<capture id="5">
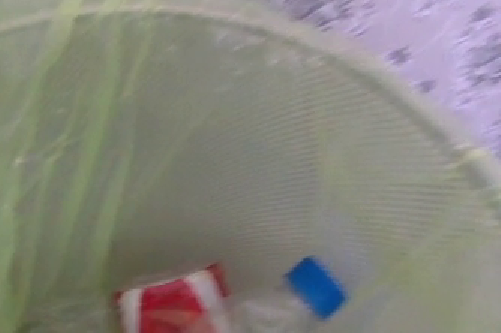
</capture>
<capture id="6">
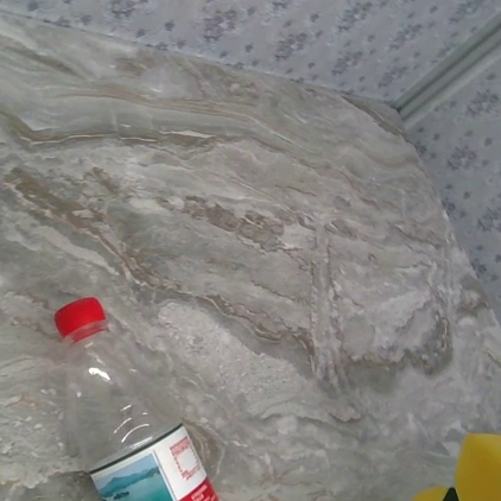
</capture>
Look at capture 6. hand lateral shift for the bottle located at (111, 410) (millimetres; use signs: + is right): -71
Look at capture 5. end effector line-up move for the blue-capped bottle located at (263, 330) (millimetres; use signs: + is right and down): 16, 170
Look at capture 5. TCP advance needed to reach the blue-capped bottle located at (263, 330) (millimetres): 145
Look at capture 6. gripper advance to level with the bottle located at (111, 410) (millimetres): 165
